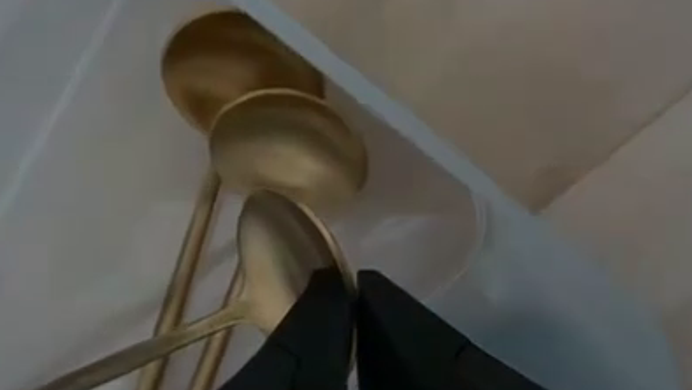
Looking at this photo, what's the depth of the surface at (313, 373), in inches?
It's roughly 2.5 in from the lens.
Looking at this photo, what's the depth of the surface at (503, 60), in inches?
It's roughly 6.1 in from the lens.
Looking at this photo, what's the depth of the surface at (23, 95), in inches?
It's roughly 6.3 in from the lens.
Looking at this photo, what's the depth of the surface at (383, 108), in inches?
It's roughly 6.2 in from the lens.
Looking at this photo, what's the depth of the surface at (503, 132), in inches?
It's roughly 6.3 in from the lens.
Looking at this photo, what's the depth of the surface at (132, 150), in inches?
It's roughly 6.4 in from the lens.
